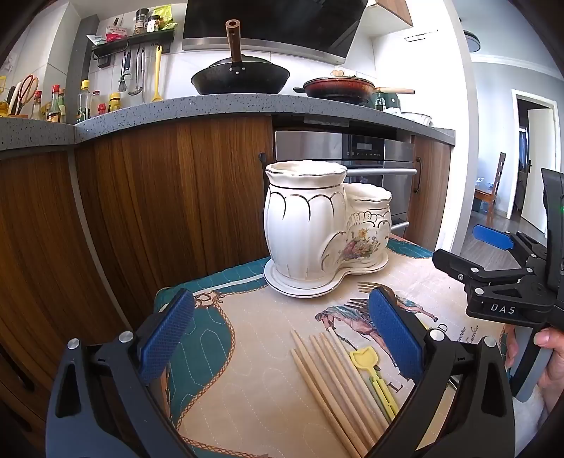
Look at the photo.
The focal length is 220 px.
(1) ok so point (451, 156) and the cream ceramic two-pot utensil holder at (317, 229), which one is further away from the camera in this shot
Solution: Point (451, 156) is the farther one.
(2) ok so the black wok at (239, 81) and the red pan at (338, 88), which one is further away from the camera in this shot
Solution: The red pan is the farther one.
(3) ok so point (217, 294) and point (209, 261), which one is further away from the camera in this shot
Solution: Point (209, 261) is the farther one.
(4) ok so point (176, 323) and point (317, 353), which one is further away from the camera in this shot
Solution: Point (317, 353) is the farther one.
